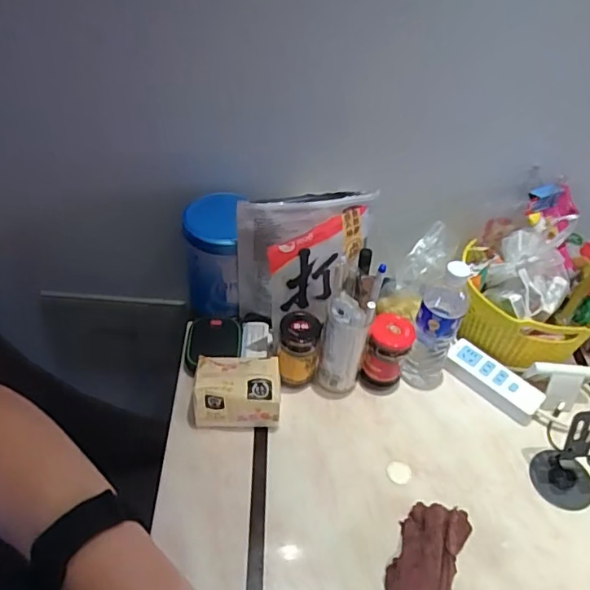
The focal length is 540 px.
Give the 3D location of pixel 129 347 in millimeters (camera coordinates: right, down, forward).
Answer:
(-364, 116, 1194)

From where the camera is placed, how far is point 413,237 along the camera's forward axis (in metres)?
0.989

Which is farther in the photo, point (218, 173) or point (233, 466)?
point (218, 173)

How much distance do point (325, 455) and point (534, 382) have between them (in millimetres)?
376

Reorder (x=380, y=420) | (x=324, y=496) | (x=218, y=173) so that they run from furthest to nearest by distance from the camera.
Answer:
(x=218, y=173)
(x=380, y=420)
(x=324, y=496)

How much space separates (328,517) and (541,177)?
694mm

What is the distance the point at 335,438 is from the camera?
2.716 ft

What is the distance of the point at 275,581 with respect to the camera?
65.9 cm

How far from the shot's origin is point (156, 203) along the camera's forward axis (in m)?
1.002

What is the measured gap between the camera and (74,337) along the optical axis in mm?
1160

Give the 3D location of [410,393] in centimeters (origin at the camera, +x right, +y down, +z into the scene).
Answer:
(19.1, 16.3, 89.5)

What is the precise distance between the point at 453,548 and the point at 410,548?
5.9cm

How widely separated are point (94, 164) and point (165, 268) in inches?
11.19

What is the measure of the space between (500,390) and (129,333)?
761 mm

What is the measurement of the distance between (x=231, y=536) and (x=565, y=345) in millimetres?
592

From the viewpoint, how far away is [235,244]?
83.4 cm

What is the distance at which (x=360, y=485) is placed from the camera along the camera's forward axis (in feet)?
2.528

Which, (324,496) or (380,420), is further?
(380,420)

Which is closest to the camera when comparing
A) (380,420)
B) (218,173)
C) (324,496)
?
(324,496)

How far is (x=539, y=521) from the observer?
751 mm

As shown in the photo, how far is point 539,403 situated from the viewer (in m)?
0.871

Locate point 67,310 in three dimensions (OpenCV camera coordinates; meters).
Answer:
(-0.474, 0.031, 1.125)

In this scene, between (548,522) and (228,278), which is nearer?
(548,522)
